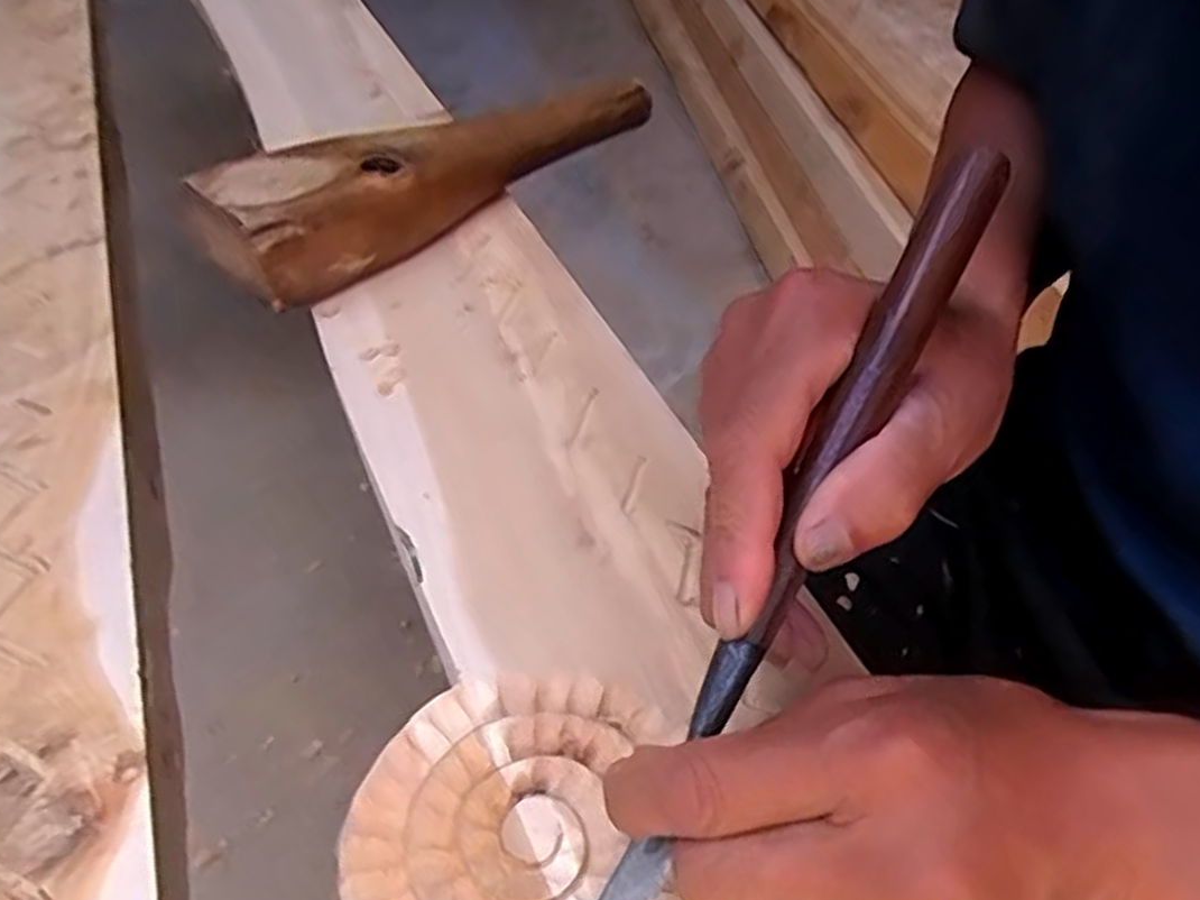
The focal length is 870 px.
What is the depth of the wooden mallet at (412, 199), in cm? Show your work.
Endpoints: (188, 222), (651, 116)
True span ≈ 25.7 cm
Span in pixels = √((651 - 188)² + (222 - 116)²) = 475 px
Depth = focal length × true span / span in pixels = 870 × 25.7 / 475 = 47.1 cm
